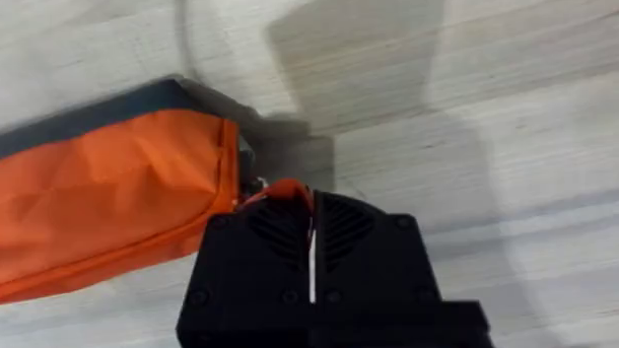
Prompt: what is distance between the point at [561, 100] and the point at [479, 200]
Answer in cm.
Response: Approximately 7.4 centimetres

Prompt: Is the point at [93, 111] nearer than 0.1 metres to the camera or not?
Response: No

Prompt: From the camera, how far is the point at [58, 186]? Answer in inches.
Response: Approximately 7.1 inches

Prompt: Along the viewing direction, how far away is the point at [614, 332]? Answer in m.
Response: Approximately 0.299 metres

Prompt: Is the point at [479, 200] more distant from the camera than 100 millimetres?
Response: Yes

